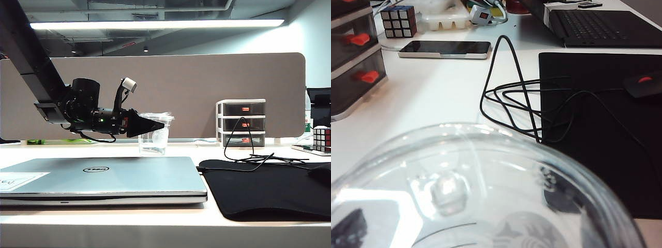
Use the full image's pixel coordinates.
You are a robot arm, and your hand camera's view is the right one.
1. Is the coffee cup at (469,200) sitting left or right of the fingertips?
left
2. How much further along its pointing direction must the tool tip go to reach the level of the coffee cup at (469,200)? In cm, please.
8.6 cm
